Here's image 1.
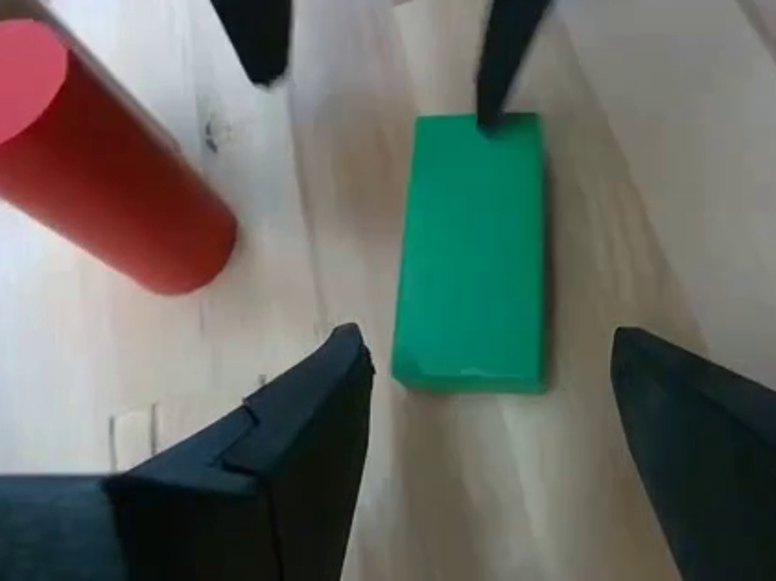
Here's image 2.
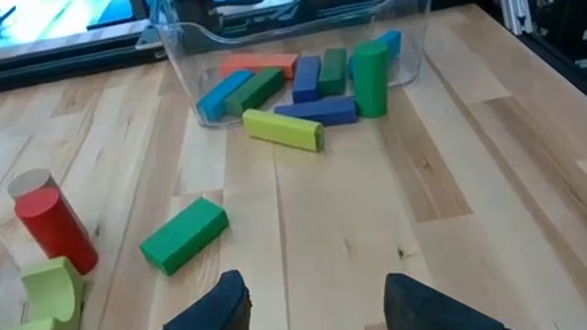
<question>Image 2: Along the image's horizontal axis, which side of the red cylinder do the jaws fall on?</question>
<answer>Right</answer>
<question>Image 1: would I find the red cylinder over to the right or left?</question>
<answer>Left</answer>
